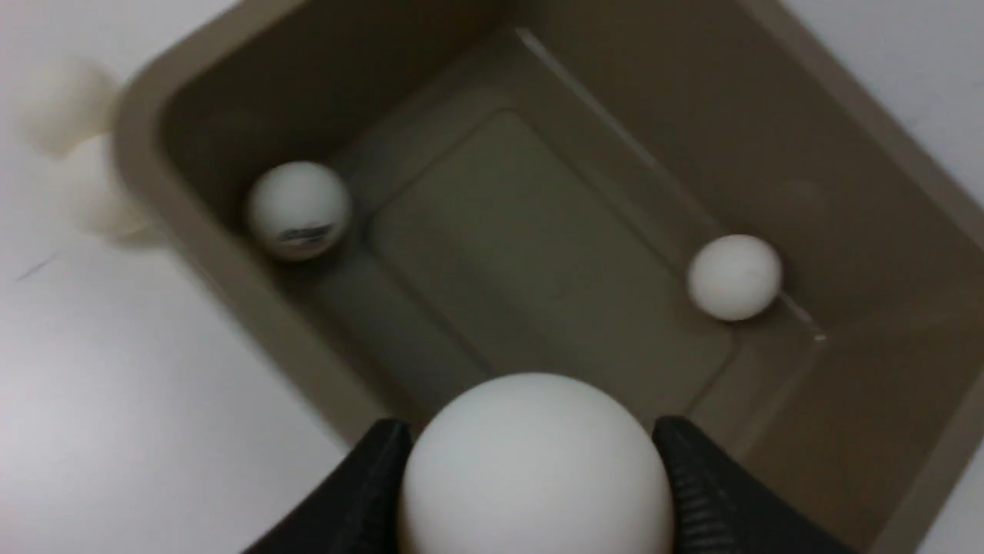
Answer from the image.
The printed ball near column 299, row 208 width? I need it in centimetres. 4.1 cm
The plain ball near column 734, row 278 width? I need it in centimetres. 4.3 cm
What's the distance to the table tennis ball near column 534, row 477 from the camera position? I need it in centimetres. 9.5 cm
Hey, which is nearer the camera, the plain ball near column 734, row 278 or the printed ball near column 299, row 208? the printed ball
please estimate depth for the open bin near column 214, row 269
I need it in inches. 8.1 in
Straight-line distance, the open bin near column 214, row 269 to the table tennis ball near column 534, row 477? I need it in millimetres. 145 mm
